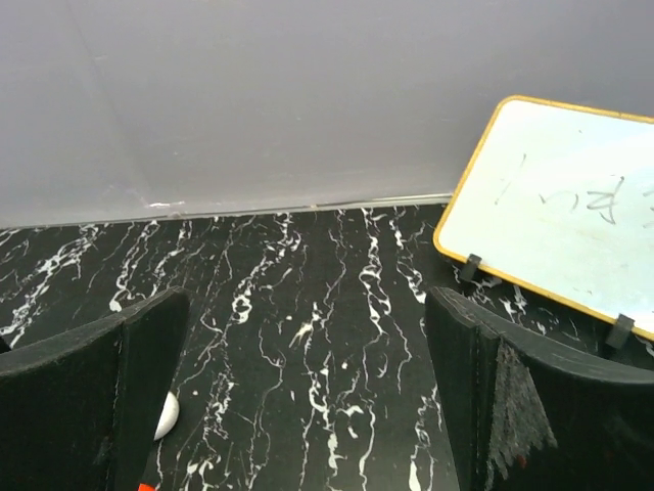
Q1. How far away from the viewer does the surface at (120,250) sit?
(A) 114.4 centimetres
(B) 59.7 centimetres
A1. B

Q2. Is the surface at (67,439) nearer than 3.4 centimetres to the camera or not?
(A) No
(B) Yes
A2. A

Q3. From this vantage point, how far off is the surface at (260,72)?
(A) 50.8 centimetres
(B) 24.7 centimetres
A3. A

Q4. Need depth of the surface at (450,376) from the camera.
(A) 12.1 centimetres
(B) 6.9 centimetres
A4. A

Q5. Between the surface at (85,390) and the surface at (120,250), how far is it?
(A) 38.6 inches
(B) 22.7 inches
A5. B

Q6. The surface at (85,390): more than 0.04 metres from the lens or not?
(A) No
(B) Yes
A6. B

